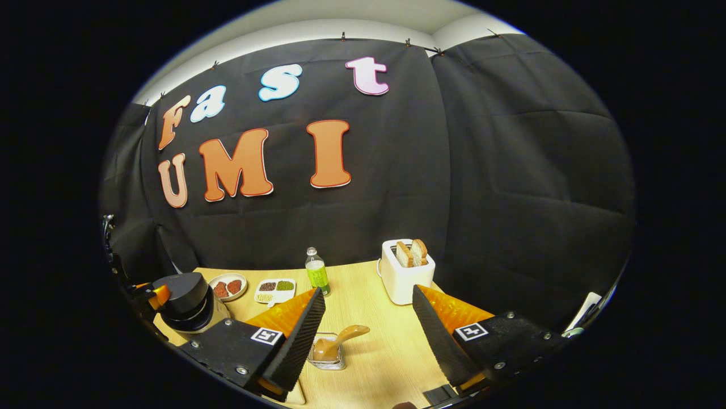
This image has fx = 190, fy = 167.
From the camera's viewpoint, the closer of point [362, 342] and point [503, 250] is point [362, 342].
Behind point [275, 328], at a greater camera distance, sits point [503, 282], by 44.0 centimetres.
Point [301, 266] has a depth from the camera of 77.6 centimetres.
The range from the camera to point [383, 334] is 35.8 centimetres.
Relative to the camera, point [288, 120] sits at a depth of 59.7 centimetres.
